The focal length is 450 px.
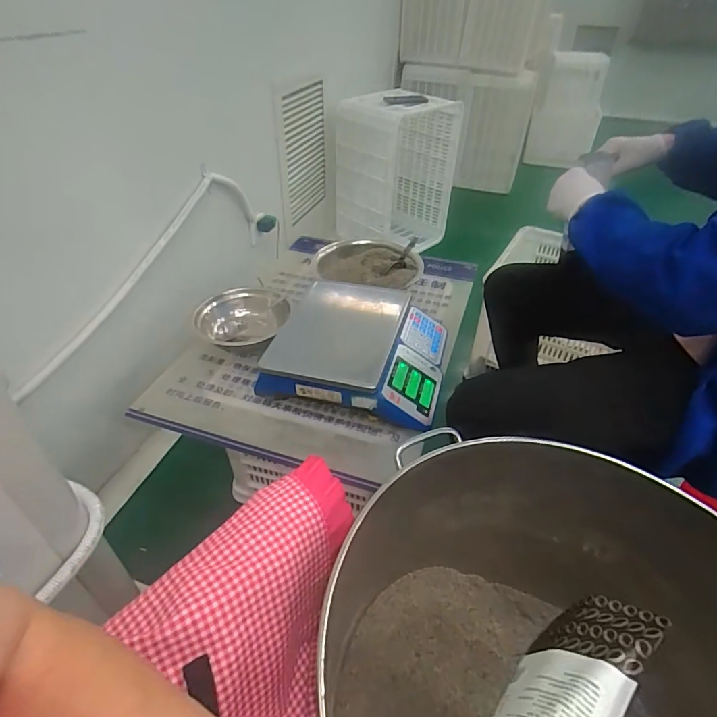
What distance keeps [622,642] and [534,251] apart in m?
1.42

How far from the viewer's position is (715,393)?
62.1cm

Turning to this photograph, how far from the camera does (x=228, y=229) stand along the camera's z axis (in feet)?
4.43

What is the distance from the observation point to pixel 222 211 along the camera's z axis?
1305 mm

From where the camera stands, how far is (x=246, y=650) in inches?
18.06

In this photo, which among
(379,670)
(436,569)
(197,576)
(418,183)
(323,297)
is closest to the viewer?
(197,576)

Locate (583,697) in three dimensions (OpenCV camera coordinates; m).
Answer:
(0.149, 0.223, 0.299)

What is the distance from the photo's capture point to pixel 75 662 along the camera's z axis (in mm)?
301

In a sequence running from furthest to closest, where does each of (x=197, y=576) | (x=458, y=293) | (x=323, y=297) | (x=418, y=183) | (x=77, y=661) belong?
(x=418, y=183)
(x=458, y=293)
(x=323, y=297)
(x=197, y=576)
(x=77, y=661)

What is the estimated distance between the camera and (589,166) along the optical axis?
863 mm

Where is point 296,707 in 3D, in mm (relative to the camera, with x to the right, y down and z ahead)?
(-71, 402, 523)

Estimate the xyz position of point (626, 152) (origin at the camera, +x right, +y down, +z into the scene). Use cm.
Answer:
(51.5, -39.7, 87.2)

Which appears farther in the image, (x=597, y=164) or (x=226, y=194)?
(x=226, y=194)

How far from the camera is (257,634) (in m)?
0.47

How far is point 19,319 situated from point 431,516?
666 mm

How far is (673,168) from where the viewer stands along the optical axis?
34.70 inches

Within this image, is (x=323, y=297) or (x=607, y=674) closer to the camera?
(x=607, y=674)

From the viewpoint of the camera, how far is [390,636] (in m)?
0.74

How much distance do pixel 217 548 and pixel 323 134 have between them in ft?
5.90

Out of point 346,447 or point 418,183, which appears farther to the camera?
point 418,183

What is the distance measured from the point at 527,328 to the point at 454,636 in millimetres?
656

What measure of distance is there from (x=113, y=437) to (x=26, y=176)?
771mm

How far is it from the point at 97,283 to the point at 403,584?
78.3 centimetres
